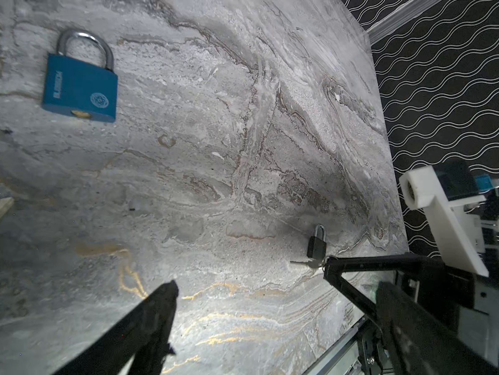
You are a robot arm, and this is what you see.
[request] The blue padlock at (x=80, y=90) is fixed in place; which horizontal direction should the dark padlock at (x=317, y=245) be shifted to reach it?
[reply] Left
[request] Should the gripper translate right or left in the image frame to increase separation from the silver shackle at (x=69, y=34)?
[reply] Right
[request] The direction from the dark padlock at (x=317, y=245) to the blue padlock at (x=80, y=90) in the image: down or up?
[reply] Up
